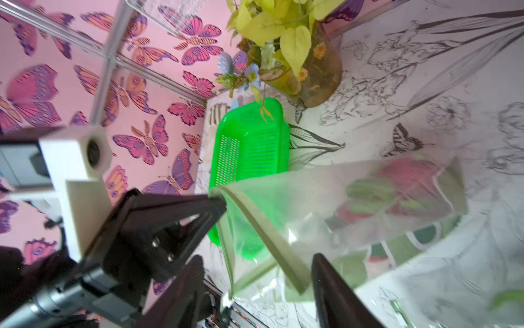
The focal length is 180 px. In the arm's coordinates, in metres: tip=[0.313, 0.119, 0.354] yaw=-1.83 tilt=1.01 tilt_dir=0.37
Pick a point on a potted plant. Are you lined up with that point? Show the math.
Potted plant: at (293, 60)
Where the gripper would land if it went straight down: (388, 235)
Gap right in the image: about -0.040 m
Gap up in the image: about 0.229 m
Image right, in the arm's axes = (cos(yaw), sin(yaw)) = (cos(-1.83), sin(-1.83)) = (-0.256, -0.967)
Image up, in the arm's axes = (-sin(yaw), cos(yaw)) = (0.967, -0.256)
Move = gap right * image right + gap up * image up = -0.040 * (-0.256, -0.967) + 0.229 * (0.967, -0.256) = (0.232, -0.020) m
Goal = tip + move = (0.313, 0.119) + (0.232, -0.020) = (0.545, 0.099) m
Length of the move = sqrt(0.232^2 + (-0.020)^2) = 0.233 m
Lined up (within 0.02 m)? 0.233 >= 0.02, so no
